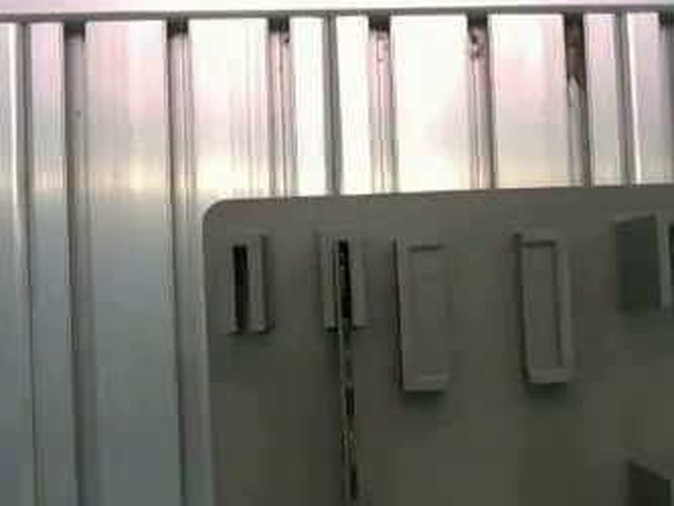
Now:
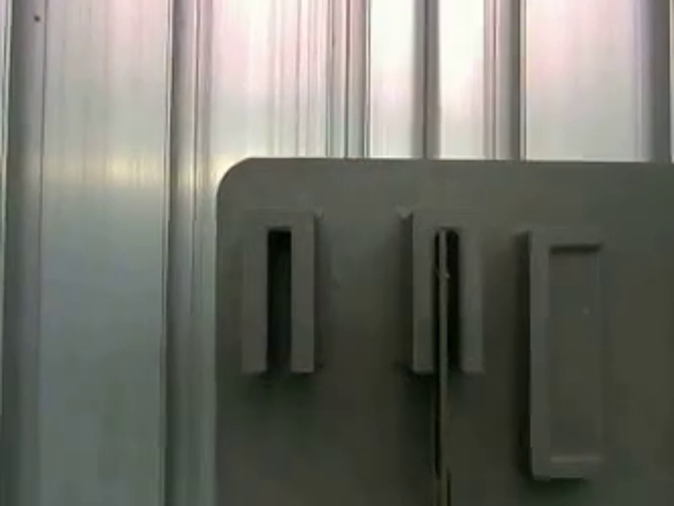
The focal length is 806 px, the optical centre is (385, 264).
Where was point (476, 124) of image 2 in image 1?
[365, 168]
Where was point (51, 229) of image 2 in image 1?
[97, 248]
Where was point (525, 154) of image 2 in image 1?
[399, 181]
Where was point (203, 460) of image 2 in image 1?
[199, 390]
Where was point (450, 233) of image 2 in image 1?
[342, 244]
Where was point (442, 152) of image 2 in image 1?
[344, 187]
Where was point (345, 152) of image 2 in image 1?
[283, 187]
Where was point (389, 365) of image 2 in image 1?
[313, 323]
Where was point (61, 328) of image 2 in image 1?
[106, 310]
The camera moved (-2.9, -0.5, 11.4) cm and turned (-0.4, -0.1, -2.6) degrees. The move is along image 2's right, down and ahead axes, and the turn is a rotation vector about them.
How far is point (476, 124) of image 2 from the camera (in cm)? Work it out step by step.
Same point in image 1: (365, 168)
Lens distortion: small
Corrected for the turn = (365, 168) rotated by (0.4, 0.1, 2.6) degrees = (371, 162)
Shift in x = 371 - 476 = -105 px
Pixels from centre = 371 - 385 = -14 px
Depth = (focal length × move right - pixels from centre × move ahead) / shift = (806 × (-2.9) - (-14) × 11.4) / (-105) = (-2337.4 - (-159.6)) / (-105) = -2177.8 / (-105) = 20.7 cm
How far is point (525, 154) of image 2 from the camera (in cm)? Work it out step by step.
Same point in image 1: (399, 181)
Lens distortion: small
Corrected for the turn = (399, 181) rotated by (0.4, 0.1, 2.6) degrees = (404, 176)
Shift in x = 404 - 525 = -121 px
Pixels from centre = 404 - 385 = 19 px
Depth = (focal length × move right - pixels from centre × move ahead) / shift = (806 × (-2.9) - 19 × 11.4) / (-121) = (-2337.4 - 216.6) / (-121) = -2554 / (-121) = 21.1 cm
